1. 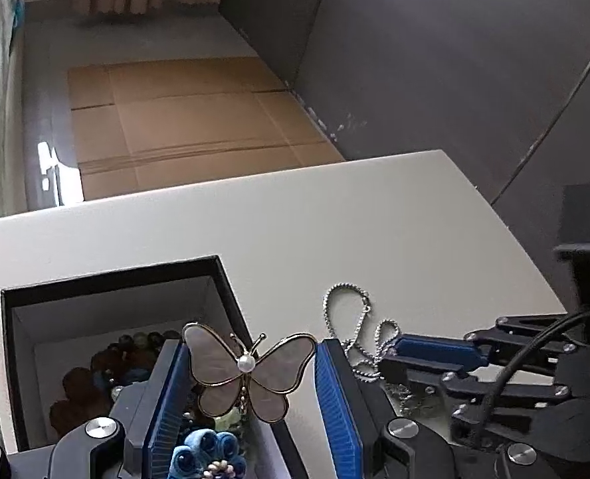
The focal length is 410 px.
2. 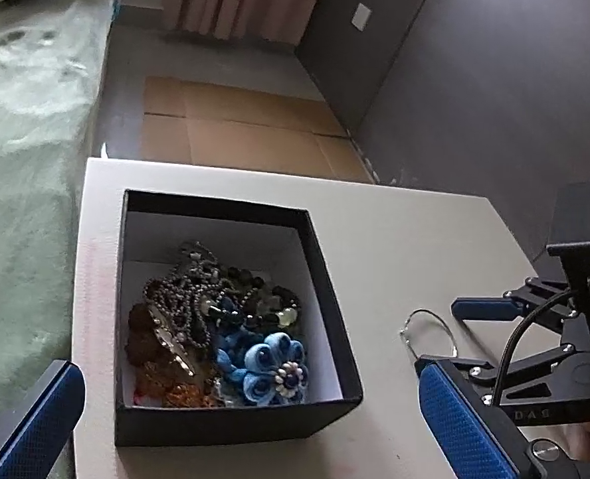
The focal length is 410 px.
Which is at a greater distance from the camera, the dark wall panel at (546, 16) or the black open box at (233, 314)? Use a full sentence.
Ranking the dark wall panel at (546, 16) and the black open box at (233, 314) by depth, the farther comes out as the dark wall panel.
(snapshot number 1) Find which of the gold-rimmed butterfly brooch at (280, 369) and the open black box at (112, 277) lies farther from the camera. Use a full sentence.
From the camera's viewpoint, the farther of the gold-rimmed butterfly brooch at (280, 369) and the open black box at (112, 277) is the open black box.
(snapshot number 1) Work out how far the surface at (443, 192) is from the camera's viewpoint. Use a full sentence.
The camera depth at the surface at (443, 192) is 37.4 centimeters.
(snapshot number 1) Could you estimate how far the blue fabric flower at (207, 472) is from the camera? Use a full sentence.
The camera is separated from the blue fabric flower at (207, 472) by 13.5 centimeters.
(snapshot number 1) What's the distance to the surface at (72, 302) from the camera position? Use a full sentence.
The surface at (72, 302) lies at roughly 16.3 centimeters from the camera.
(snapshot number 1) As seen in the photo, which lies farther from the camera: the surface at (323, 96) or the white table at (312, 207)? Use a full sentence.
Comparing the white table at (312, 207) and the surface at (323, 96), the more distant object is the surface at (323, 96).
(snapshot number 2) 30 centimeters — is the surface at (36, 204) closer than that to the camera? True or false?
True.
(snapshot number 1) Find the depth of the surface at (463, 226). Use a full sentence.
The camera is separated from the surface at (463, 226) by 35.2 centimeters.
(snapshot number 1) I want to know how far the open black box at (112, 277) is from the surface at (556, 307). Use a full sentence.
In the real scene, the open black box at (112, 277) and the surface at (556, 307) are separated by 36.5 centimeters, point to point.
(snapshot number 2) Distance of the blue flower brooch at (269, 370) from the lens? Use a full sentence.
The distance from the camera to the blue flower brooch at (269, 370) comes out to 16.9 centimeters.
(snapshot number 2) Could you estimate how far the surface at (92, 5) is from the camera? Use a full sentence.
From where the picture was taken, the surface at (92, 5) is about 50.6 centimeters away.
